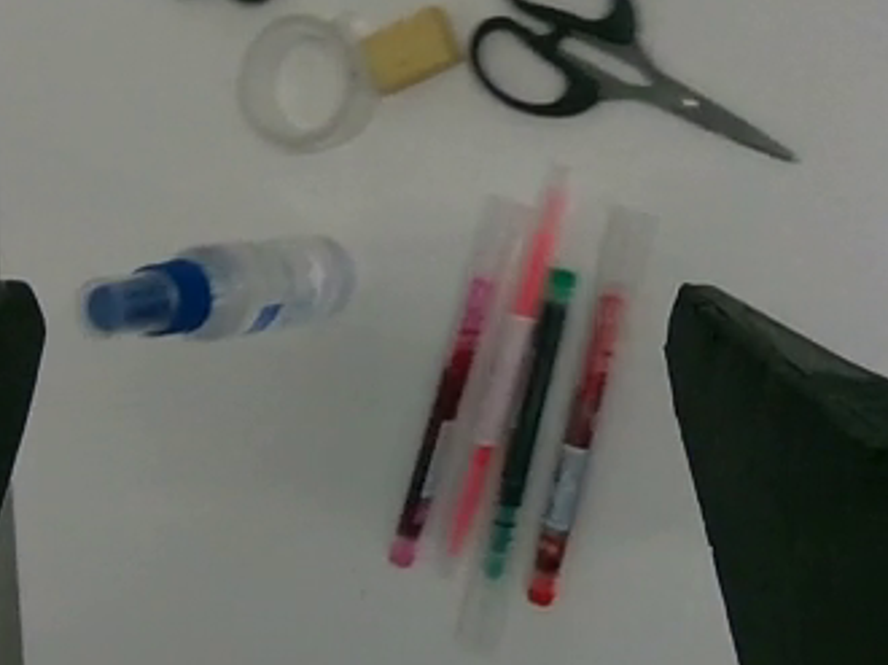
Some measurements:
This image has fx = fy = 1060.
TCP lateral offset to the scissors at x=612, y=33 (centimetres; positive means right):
+8.2
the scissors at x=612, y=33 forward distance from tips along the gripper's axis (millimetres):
185
